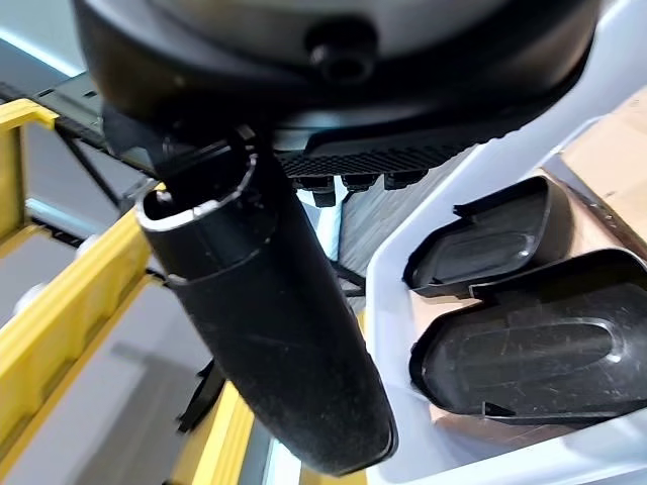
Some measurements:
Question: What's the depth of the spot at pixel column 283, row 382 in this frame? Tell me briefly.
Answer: Looks like 7.0cm.

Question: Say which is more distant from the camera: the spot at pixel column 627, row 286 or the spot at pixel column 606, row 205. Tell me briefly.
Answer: It would be the spot at pixel column 606, row 205.

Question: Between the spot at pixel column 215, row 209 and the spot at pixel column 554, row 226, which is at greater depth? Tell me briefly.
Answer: The spot at pixel column 554, row 226 sits farther back.

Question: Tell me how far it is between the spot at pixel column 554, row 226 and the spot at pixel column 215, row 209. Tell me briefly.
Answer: That's roughly 42.7cm.

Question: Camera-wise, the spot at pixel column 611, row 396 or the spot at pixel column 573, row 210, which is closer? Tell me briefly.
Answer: The spot at pixel column 611, row 396.

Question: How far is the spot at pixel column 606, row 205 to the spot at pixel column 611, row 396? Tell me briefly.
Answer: Roughly 22.3cm.

